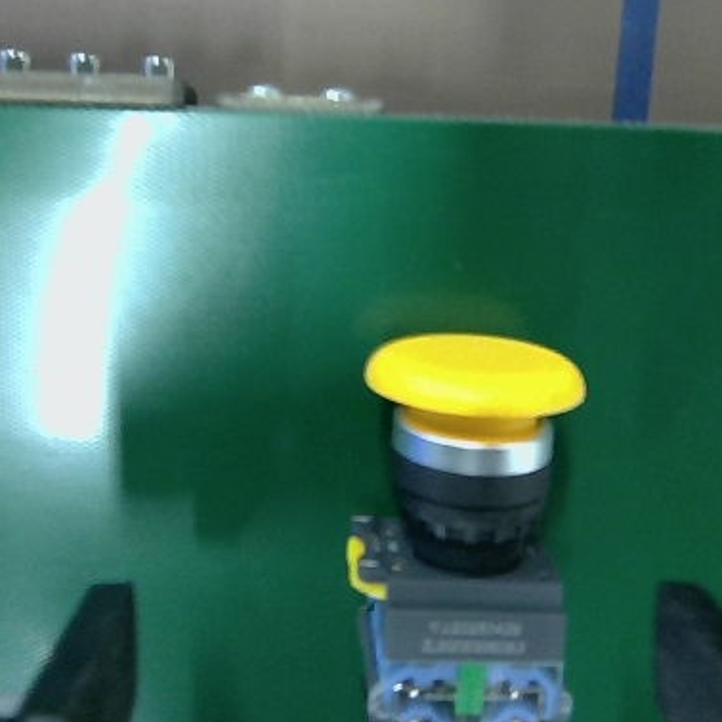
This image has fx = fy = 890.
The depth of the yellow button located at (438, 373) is 16.9 centimeters.
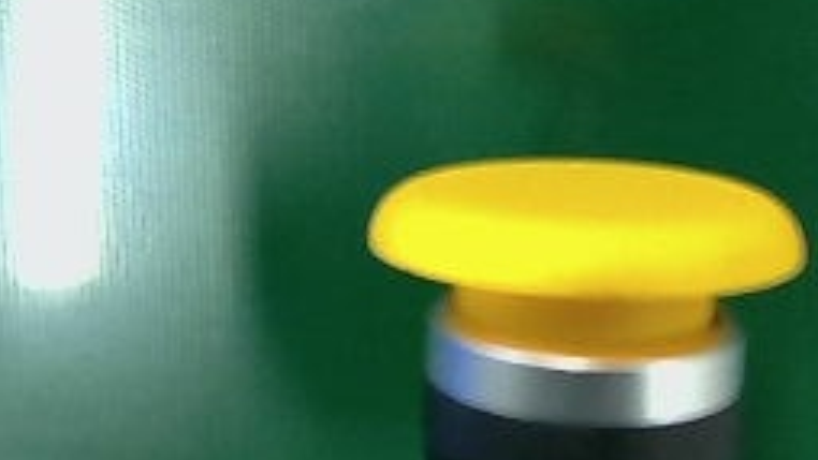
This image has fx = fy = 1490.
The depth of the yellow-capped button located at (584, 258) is 14.0 centimeters.
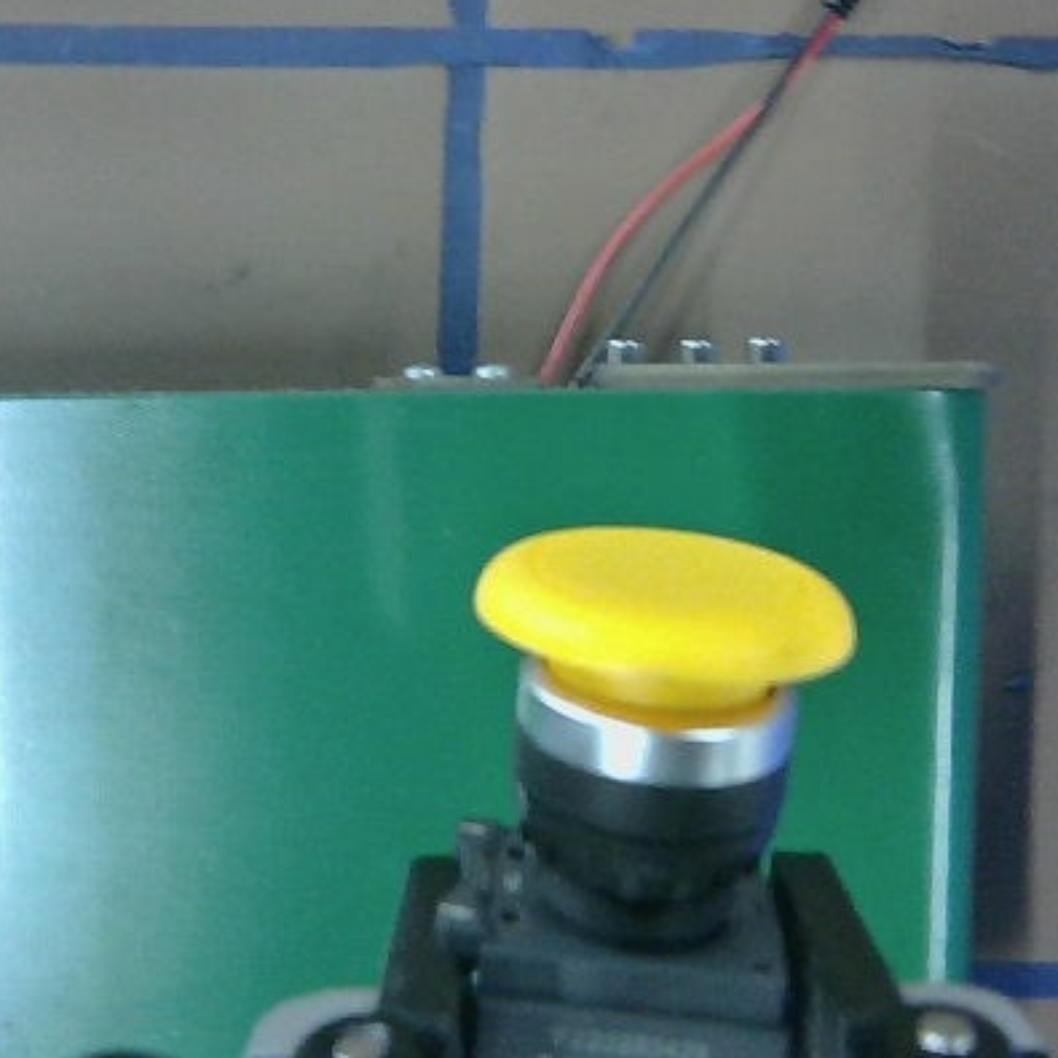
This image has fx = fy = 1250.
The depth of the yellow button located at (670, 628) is 13.8 centimeters.
